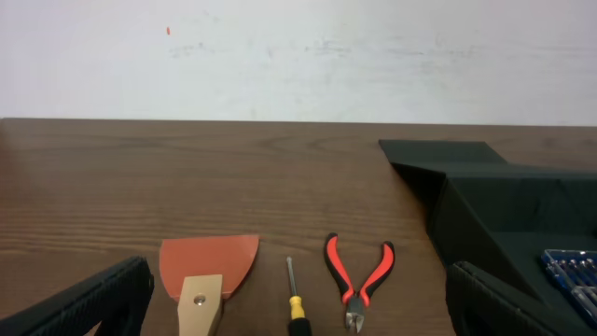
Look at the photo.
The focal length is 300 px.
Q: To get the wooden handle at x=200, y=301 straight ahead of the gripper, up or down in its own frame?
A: down
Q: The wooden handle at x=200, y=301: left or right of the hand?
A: left
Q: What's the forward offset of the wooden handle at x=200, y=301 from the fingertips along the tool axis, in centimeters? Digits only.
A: 11.0
